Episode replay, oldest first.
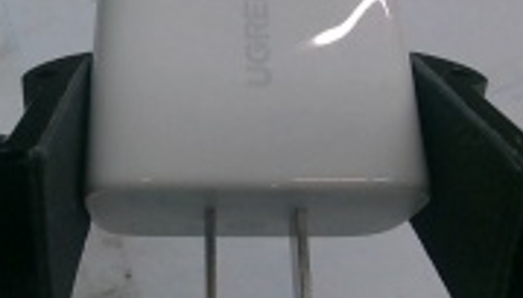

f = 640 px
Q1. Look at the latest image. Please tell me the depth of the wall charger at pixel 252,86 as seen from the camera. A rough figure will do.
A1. 8 centimeters

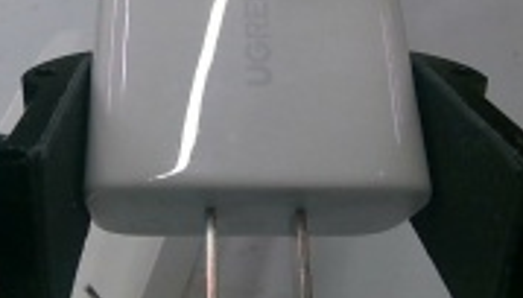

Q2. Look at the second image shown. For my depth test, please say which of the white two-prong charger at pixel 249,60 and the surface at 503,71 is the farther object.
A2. the surface at 503,71

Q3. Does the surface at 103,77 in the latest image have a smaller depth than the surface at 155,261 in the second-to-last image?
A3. yes

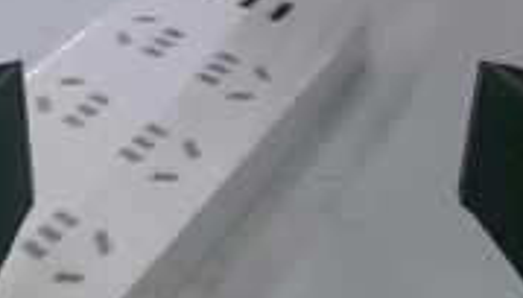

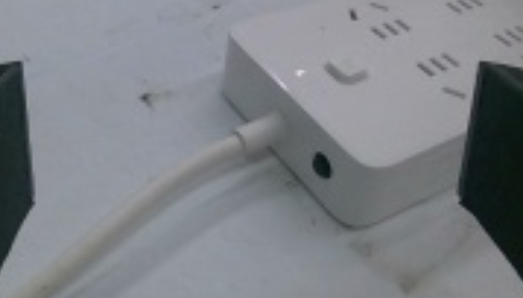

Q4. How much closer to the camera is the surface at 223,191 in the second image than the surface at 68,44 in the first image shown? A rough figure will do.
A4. 14 centimeters

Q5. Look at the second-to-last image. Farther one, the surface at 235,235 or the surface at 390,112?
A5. the surface at 390,112

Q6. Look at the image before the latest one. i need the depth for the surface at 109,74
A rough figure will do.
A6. 22 centimeters

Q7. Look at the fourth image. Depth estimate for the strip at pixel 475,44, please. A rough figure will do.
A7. 25 centimeters

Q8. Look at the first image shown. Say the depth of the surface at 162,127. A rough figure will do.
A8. 8 centimeters

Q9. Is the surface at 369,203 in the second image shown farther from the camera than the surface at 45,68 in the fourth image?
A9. no

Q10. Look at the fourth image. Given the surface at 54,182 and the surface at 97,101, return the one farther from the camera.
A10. the surface at 97,101

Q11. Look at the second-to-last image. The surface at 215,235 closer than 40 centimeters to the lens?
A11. yes

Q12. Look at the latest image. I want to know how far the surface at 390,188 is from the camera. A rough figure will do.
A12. 21 centimeters

